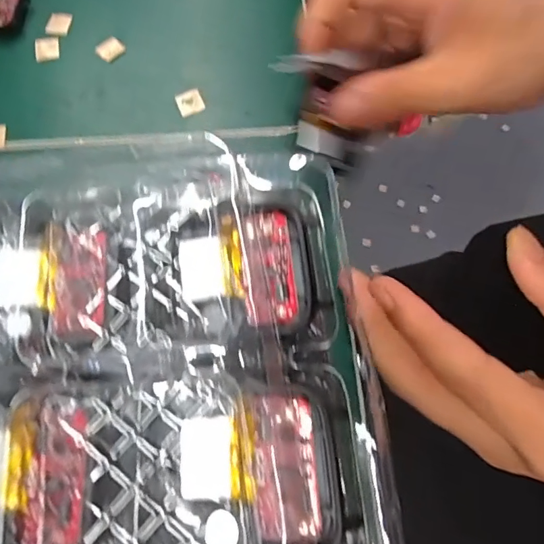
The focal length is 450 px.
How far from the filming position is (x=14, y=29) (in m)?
0.260

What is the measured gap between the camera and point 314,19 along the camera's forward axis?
0.190m

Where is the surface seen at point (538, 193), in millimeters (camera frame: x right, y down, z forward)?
(254, -82, 464)

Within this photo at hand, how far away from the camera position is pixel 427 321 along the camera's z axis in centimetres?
17.8

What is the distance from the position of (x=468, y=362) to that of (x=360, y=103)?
11.6 centimetres

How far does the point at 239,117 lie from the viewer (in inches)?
10.10

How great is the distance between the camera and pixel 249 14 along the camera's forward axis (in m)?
0.307

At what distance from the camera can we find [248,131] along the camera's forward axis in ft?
0.829

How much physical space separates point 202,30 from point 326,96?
14.8cm

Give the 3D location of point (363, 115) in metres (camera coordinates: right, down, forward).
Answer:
(0.043, -0.075, 0.211)

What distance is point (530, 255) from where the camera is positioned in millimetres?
202

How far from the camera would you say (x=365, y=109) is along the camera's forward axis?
0.684 ft

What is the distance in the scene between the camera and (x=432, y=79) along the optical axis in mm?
197

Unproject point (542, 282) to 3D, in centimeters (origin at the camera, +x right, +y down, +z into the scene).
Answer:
(10.7, 0.1, 20.0)

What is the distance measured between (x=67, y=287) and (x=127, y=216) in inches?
1.07
